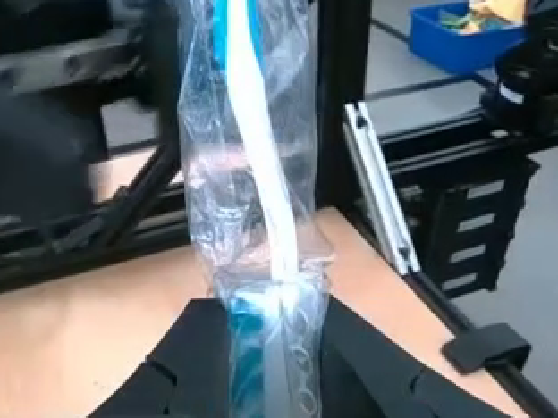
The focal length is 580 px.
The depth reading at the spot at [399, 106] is 2.655 meters.
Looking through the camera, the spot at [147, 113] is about 0.182 meters away.
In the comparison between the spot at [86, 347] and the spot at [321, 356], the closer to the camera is the spot at [321, 356].
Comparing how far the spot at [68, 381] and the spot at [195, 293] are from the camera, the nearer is the spot at [68, 381].
